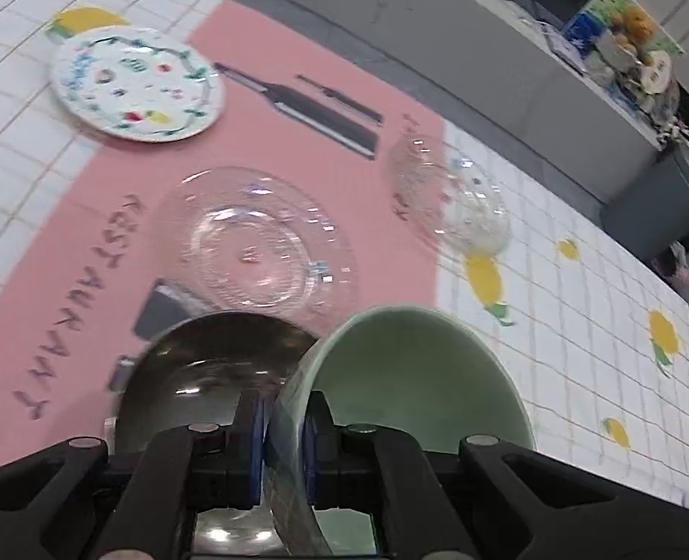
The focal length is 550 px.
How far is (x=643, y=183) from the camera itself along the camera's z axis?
1586mm

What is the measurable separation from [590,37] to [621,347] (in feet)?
4.579

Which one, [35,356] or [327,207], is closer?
[35,356]

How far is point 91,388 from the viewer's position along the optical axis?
0.278 m

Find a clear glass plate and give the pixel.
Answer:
(261,245)

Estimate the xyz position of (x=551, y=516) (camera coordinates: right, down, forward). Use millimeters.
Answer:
(30, 34, 70)

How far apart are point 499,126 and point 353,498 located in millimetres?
1710

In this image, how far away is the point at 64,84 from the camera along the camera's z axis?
0.362 metres

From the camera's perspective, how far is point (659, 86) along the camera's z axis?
5.129 feet

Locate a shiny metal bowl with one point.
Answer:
[206, 372]

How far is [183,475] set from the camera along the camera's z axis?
8.2 centimetres

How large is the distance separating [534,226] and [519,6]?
50.96 inches

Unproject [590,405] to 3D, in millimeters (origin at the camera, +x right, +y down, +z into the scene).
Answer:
(249, 124, 503)

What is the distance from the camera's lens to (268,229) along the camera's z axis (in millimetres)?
403

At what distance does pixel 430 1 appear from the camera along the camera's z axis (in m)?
1.385

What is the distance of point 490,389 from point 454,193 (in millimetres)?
398

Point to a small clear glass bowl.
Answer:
(452, 194)

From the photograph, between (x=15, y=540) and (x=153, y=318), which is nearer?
(x=15, y=540)

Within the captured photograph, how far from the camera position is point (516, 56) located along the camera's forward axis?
4.794 ft

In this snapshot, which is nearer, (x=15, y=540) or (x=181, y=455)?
(x=15, y=540)
